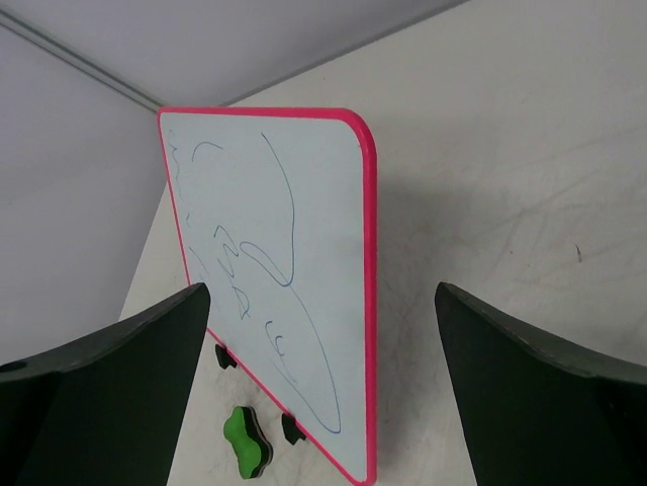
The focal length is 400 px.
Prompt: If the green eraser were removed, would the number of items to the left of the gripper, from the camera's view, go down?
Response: yes

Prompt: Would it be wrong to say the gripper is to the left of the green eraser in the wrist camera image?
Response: yes

